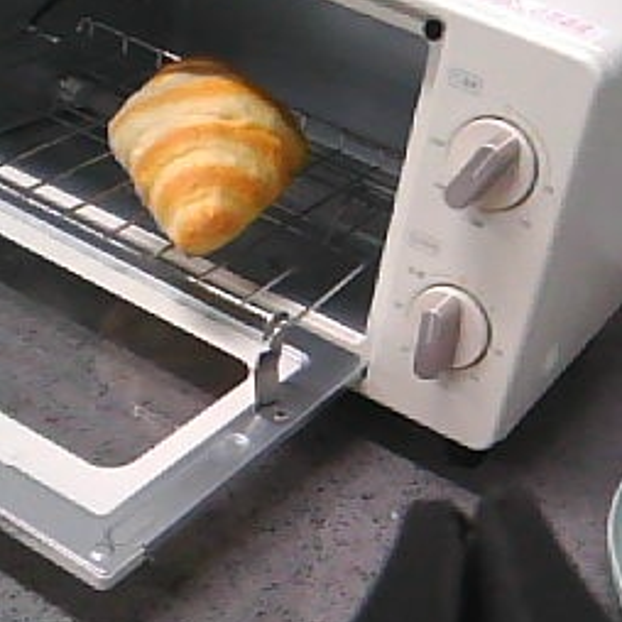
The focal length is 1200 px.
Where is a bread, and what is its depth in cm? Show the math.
Pixel: (204, 143)
Endpoints: (146, 204), (258, 91)
Span in the image = √((258 - 146)² + (204 - 91)²) = 159 px
Actual span ≈ 7.1 cm
Distance from the camera = focal length · actual span / span in the image = 1200 · 7.1 / 159 = 53.6 cm
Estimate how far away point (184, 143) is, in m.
0.514
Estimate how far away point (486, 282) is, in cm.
47.5
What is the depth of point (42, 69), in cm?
66.0
